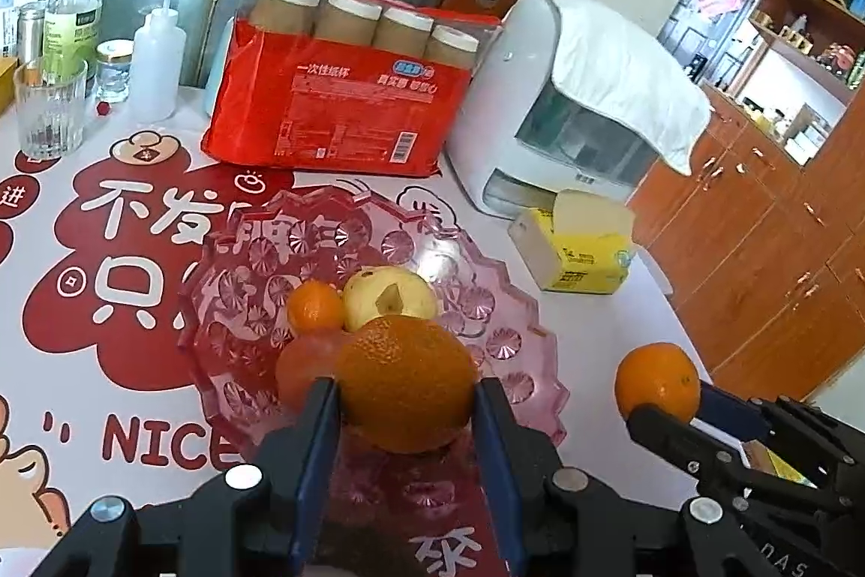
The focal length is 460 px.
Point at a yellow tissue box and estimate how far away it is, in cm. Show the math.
Pixel: (575, 245)
Endpoints: (572, 191), (572, 292)
Apparent size = 292 - 191 = 101 px
Physical size ≈ 12.0 cm
Depth = focal length × physical size / apparent size = 460 × 12.0 / 101 = 54.7 cm
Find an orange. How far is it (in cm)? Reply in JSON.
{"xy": [658, 374], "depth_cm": 17.2}
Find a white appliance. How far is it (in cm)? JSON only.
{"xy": [521, 144], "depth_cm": 49.4}
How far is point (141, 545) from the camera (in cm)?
6.3
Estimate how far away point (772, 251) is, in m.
1.39
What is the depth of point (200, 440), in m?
0.26
